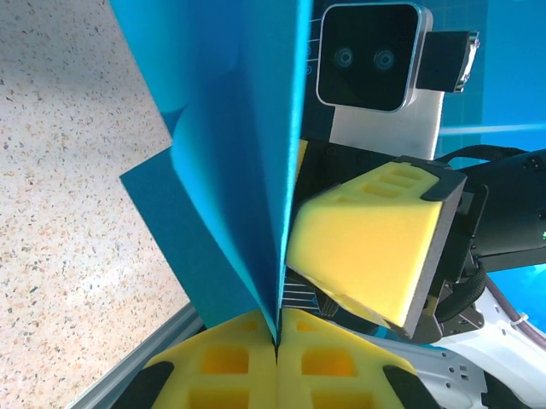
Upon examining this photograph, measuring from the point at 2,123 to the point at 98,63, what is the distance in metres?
0.103

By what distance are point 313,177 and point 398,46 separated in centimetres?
6.6

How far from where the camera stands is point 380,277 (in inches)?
3.50

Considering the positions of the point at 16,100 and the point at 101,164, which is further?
the point at 101,164

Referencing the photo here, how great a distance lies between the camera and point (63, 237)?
248 mm

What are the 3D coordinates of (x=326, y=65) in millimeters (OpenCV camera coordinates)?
(24, -64, 151)

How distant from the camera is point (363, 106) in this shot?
0.150 m

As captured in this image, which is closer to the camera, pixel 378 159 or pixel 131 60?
pixel 378 159

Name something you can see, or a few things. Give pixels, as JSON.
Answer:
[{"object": "folded teal paper", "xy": [229, 127]}]

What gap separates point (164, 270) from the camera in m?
0.367

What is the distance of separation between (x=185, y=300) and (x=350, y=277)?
359 mm

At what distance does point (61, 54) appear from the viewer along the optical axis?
9.70 inches

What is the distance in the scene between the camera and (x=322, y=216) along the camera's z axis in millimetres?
85

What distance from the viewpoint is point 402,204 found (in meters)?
0.085

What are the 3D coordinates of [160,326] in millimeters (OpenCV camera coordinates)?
(-122, 134, 360)

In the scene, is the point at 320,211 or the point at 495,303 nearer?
the point at 320,211

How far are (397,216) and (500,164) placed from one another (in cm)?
14.5

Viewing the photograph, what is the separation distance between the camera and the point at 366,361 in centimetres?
6.4
